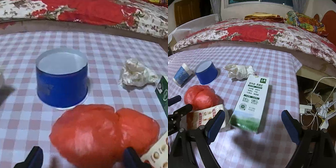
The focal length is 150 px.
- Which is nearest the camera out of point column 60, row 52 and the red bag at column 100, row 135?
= red bag at column 100, row 135
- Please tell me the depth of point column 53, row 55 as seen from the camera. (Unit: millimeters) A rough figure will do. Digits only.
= 203
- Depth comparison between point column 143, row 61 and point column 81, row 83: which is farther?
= point column 143, row 61
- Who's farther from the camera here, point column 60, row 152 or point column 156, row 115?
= point column 156, row 115
